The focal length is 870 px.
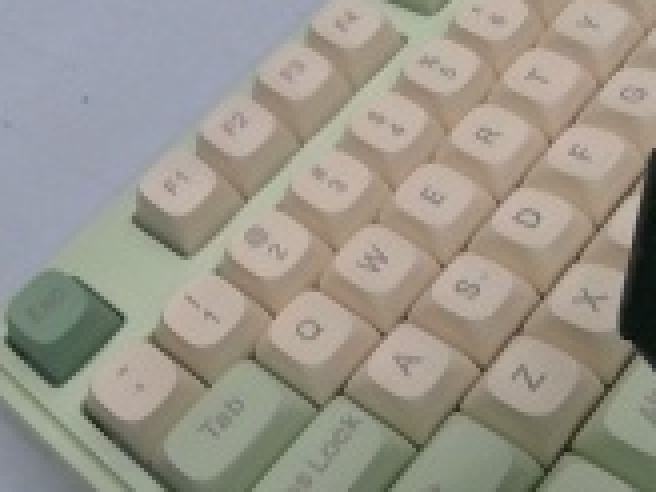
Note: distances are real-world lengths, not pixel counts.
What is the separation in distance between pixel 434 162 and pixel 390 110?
1.5cm

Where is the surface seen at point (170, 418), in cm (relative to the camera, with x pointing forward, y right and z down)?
(15.7, -2.9, 3.2)

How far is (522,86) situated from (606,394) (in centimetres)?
7.0

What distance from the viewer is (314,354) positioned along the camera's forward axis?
0.16 meters

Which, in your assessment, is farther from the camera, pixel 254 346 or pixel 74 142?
pixel 74 142

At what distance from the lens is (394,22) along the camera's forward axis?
0.21 m

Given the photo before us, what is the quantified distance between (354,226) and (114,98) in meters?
0.13

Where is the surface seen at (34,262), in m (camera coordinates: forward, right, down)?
(0.235, -0.082, 0.004)

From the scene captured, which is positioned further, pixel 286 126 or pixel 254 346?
pixel 286 126

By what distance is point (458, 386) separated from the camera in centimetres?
15.3

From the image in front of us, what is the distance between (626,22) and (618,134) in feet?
0.10

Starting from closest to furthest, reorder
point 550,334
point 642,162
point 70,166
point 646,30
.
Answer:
point 550,334 < point 642,162 < point 646,30 < point 70,166

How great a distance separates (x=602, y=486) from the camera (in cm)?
13.5

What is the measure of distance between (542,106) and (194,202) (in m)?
0.07

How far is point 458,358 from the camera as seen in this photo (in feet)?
0.51

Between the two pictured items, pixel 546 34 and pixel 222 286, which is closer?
pixel 222 286

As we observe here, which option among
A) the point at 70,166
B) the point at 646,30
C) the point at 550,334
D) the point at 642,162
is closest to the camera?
the point at 550,334

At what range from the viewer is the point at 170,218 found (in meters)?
0.18

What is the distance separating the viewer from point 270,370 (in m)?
0.16

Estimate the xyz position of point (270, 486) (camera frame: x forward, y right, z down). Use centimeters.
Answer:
(14.6, -1.0, 4.1)

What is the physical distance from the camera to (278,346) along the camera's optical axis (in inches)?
6.31

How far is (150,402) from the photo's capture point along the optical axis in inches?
6.16

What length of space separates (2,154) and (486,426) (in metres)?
0.19
